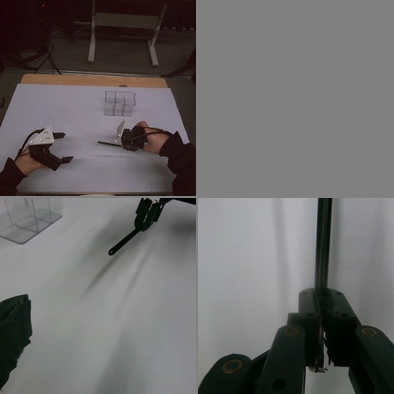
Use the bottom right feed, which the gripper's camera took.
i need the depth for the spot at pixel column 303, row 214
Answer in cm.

Approximately 14.2 cm.

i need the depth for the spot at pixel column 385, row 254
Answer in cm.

Approximately 15.0 cm.

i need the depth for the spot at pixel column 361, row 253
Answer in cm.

Approximately 14.9 cm.

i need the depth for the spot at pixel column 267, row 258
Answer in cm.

Approximately 14.5 cm.

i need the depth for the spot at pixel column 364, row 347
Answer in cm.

Approximately 6.1 cm.

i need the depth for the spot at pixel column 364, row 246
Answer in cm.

Approximately 14.8 cm.

